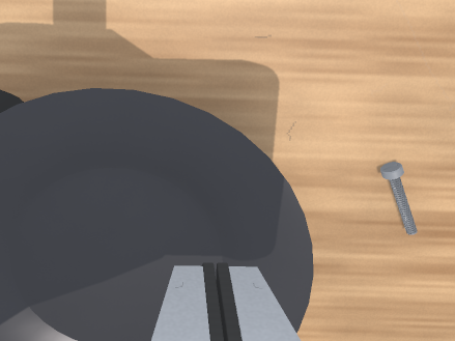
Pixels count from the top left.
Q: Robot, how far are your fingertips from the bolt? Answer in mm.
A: That's about 104 mm.
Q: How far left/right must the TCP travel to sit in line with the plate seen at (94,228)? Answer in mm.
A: Close to 39 mm left.
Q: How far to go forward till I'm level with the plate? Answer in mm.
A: 73 mm from the fingertips.
